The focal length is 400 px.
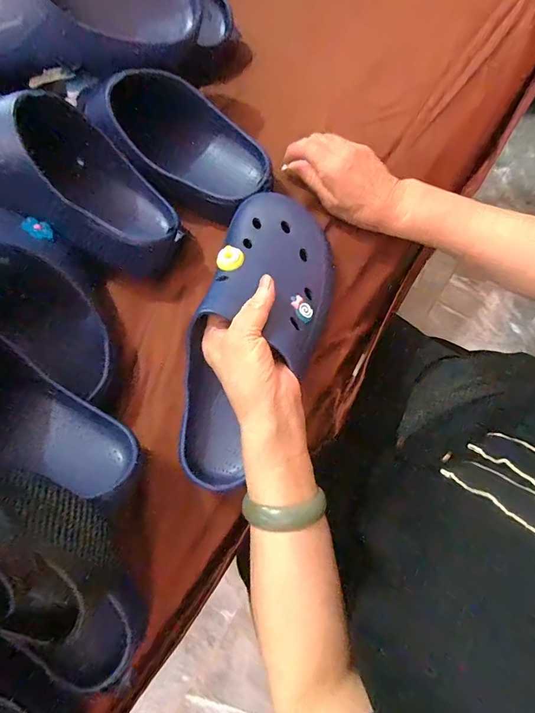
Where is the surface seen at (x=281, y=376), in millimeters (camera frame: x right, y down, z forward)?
(11, 16, 310)

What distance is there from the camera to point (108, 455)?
31.8cm

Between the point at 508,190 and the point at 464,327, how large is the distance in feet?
1.36

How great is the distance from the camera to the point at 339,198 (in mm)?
391

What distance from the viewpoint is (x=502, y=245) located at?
0.37 m

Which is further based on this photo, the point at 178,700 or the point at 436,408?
the point at 178,700

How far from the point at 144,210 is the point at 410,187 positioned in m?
0.27

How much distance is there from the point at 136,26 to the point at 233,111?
0.14 m

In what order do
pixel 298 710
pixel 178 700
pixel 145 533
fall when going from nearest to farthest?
1. pixel 298 710
2. pixel 145 533
3. pixel 178 700

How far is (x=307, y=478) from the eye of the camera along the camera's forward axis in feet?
1.01

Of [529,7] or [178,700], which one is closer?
[529,7]

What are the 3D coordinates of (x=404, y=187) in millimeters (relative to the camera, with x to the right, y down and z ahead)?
(135, -166, 388)

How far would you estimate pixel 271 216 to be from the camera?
0.37 m

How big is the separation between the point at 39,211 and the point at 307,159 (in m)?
0.26

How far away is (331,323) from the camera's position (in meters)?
0.41

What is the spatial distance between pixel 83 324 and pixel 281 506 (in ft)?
0.79

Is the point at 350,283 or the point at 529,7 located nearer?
the point at 350,283

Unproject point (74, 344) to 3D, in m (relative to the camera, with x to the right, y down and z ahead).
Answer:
(-0.175, -0.011, 0.359)

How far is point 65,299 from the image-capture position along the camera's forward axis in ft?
1.18

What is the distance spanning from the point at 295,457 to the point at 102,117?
365mm

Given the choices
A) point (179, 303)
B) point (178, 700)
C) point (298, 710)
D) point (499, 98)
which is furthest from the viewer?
point (178, 700)

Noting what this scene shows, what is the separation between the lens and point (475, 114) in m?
0.49

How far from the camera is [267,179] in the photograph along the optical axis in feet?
1.30
